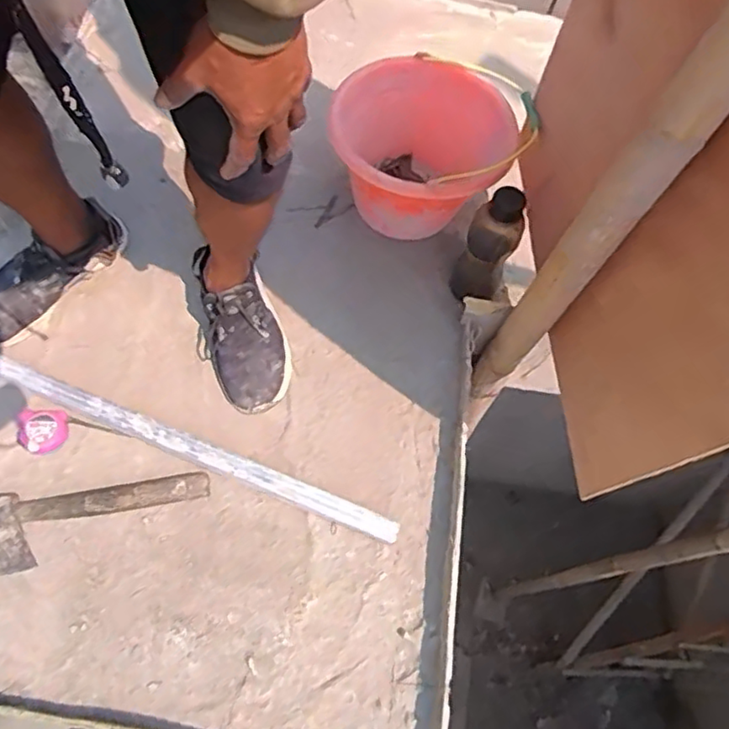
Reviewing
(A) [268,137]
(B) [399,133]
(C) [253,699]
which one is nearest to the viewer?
(A) [268,137]

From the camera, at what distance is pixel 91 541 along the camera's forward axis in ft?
2.958

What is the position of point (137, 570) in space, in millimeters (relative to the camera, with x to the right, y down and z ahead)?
(-320, 290, 894)

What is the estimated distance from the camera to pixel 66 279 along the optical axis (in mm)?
994

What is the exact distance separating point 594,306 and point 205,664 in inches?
27.66

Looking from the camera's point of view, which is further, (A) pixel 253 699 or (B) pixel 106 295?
(B) pixel 106 295

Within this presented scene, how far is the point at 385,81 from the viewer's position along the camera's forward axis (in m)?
1.061

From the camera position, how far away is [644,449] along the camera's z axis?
0.792 metres

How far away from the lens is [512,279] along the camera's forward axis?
3.672 feet

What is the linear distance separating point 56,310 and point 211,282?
0.299 meters

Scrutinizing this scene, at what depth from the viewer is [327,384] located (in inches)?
40.97

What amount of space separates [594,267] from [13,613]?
896 millimetres

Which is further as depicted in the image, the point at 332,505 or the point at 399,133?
the point at 399,133

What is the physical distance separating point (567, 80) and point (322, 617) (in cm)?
82.9

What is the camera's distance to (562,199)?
1.017 metres

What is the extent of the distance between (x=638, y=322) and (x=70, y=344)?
838 mm

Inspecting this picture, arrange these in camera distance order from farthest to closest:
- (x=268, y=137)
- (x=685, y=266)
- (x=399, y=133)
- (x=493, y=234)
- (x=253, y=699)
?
(x=399, y=133) > (x=493, y=234) > (x=253, y=699) > (x=685, y=266) > (x=268, y=137)

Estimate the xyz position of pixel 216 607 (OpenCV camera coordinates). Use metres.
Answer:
(-0.206, 0.338, 0.889)

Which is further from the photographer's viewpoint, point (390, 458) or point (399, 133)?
point (399, 133)

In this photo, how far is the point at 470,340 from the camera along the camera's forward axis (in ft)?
3.429

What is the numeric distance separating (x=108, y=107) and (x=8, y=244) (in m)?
0.336

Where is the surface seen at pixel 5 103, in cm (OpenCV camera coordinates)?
(-42.7, -31.1, 73.8)

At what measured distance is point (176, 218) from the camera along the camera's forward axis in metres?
1.144
